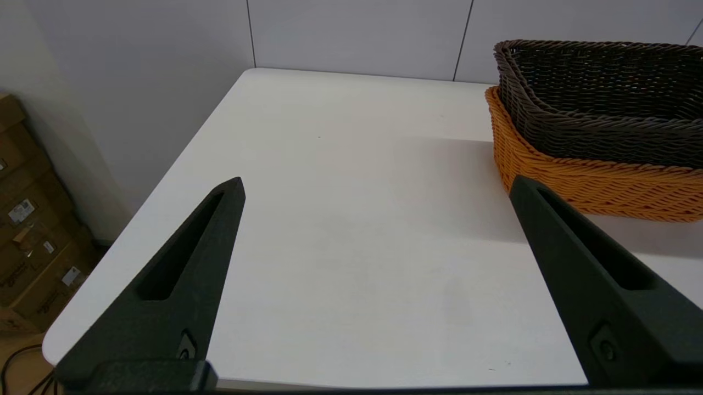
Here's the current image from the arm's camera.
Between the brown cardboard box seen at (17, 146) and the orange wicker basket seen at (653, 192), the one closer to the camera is the orange wicker basket.
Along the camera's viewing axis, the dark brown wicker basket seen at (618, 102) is 49 centimeters out.
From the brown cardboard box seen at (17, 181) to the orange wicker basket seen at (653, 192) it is 126 centimeters.
